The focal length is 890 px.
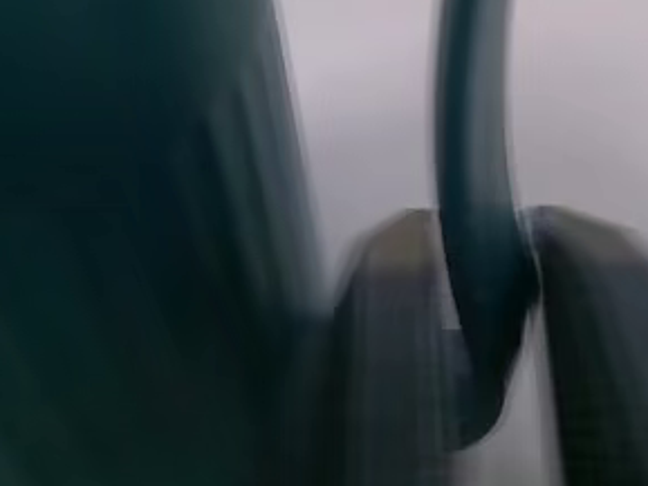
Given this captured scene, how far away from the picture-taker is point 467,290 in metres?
0.08

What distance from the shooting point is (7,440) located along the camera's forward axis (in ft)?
0.29

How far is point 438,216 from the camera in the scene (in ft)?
0.27

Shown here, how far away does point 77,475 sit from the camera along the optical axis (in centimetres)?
9.5

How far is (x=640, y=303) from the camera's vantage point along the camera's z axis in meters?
0.07

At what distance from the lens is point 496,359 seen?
0.09 meters

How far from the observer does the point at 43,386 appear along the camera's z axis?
8.7cm

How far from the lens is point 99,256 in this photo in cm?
8.2

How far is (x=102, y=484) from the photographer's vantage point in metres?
0.10
